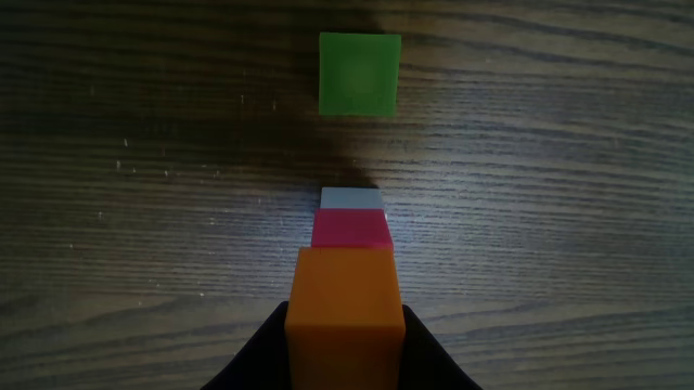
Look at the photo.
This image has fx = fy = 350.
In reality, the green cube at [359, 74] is 26 mm wide.
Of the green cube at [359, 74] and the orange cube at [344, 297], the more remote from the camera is the green cube.
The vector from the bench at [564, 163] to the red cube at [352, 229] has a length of 108 mm.
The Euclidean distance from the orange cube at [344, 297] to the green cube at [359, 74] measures 73 mm.
